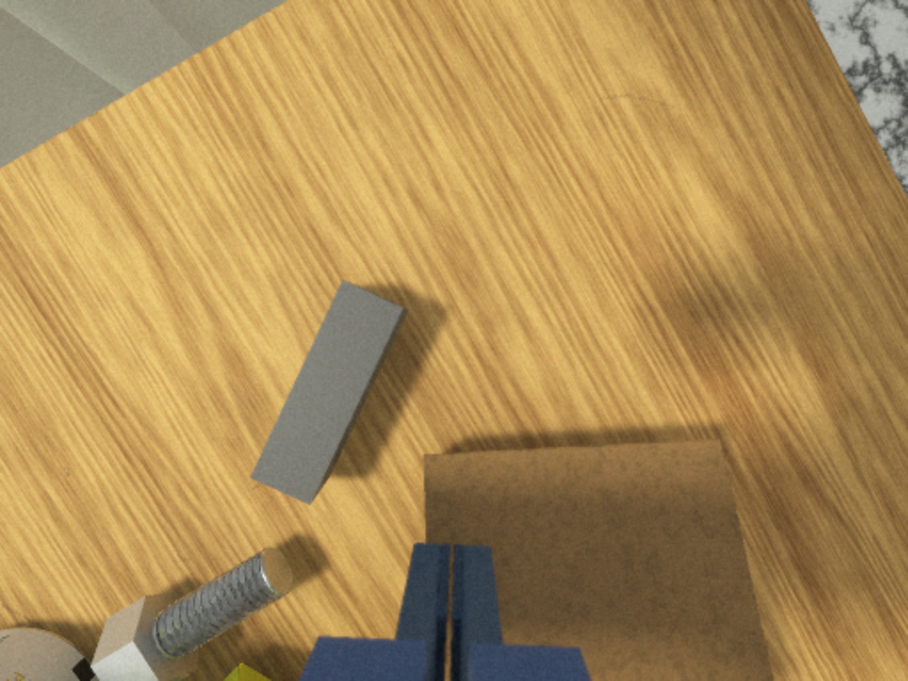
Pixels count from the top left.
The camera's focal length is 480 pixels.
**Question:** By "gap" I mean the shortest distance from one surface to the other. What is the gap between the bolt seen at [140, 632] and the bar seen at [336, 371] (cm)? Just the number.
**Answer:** 2.4

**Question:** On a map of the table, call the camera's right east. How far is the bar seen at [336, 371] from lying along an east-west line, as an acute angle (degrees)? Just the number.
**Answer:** 64

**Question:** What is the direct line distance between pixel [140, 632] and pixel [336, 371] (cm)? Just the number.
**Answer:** 9.7

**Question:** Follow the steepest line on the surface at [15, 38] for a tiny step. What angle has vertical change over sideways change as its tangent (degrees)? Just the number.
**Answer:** 90

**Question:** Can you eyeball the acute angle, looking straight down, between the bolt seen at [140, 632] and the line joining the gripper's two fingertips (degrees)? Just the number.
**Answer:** 33

